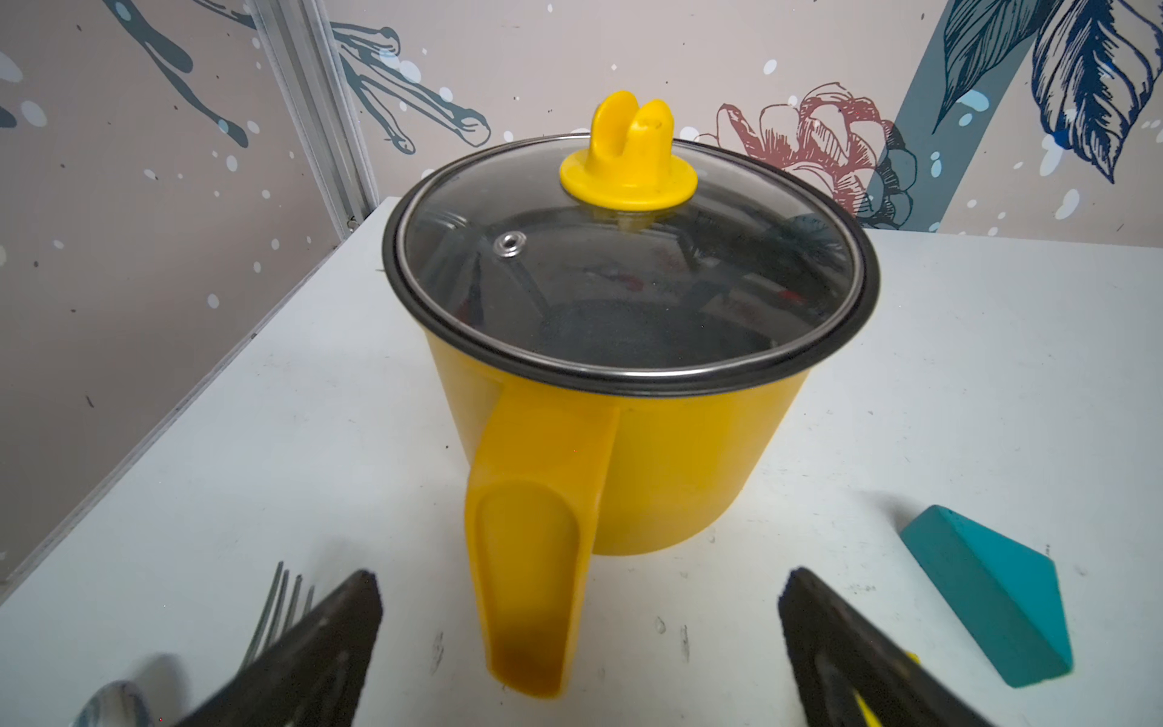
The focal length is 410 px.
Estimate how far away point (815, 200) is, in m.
0.162
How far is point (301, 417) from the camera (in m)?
0.236
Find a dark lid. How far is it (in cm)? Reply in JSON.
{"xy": [704, 296], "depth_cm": 11.0}
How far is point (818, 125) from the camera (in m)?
0.393
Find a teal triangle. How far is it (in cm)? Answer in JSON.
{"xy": [1023, 571], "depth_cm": 15.9}
